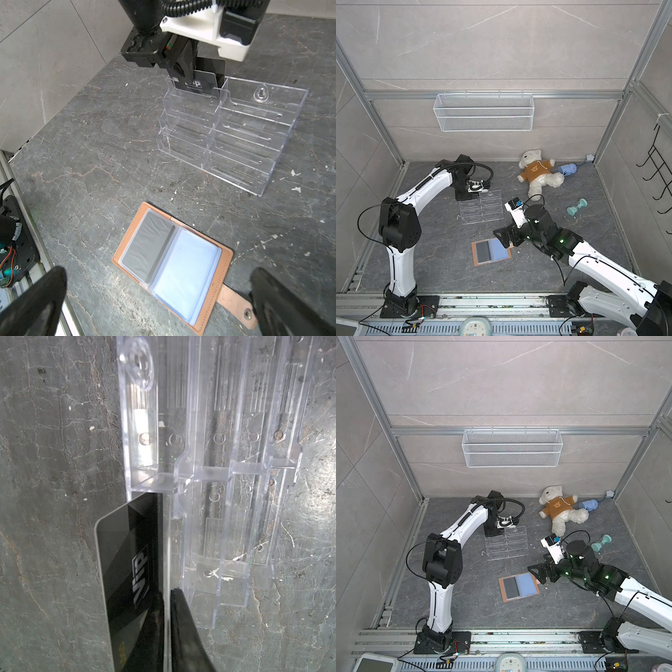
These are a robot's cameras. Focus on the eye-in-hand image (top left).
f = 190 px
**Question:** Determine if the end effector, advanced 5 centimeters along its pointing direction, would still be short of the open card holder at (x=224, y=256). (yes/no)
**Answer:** Yes.

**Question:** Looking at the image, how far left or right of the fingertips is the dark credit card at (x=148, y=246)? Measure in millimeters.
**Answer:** Left: 14 millimeters.

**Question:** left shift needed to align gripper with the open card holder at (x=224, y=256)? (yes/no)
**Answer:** No.

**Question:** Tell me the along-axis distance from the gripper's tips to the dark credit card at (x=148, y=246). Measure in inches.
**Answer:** Around 5.8 inches.

